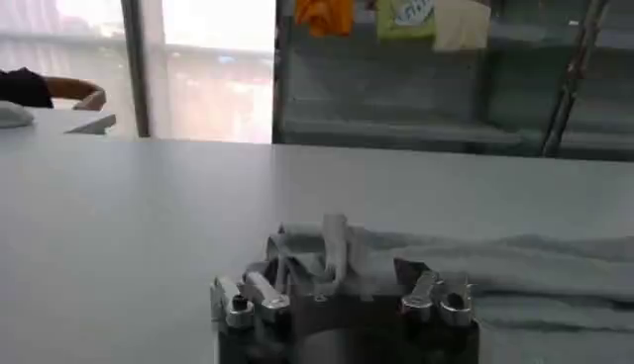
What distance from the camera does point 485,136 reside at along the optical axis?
121.7 cm

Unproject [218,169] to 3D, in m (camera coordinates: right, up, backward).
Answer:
(-0.142, 0.024, -0.466)

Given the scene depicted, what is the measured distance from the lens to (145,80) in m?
1.630

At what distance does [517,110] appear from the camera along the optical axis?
1.286 meters

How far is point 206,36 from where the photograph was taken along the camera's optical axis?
156.6 centimetres

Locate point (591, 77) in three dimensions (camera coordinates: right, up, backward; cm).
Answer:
(132.0, 52.4, -156.3)

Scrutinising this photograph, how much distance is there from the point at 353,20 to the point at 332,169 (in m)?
0.730

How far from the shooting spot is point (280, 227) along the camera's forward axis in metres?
0.304

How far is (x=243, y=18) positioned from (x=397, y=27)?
2.748 feet

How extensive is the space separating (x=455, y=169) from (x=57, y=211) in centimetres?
54.7

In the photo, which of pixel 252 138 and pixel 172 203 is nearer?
pixel 172 203

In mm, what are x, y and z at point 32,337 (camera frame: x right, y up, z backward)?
(-166, -88, -189)

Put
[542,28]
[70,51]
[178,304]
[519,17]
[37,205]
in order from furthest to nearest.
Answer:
[70,51] > [519,17] > [542,28] > [37,205] > [178,304]

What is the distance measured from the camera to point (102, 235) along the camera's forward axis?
0.957 feet

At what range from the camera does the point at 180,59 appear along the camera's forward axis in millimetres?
1602

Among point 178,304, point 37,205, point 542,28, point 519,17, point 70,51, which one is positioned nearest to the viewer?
point 178,304

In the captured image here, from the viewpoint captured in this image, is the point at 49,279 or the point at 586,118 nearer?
the point at 49,279

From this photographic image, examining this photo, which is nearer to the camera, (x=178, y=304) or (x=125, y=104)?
(x=178, y=304)

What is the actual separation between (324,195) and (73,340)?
0.919ft

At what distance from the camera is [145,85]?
1.636 meters

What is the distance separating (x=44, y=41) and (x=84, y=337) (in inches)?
77.41

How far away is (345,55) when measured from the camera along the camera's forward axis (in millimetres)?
1426

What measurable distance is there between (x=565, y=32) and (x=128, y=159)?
1.325 metres
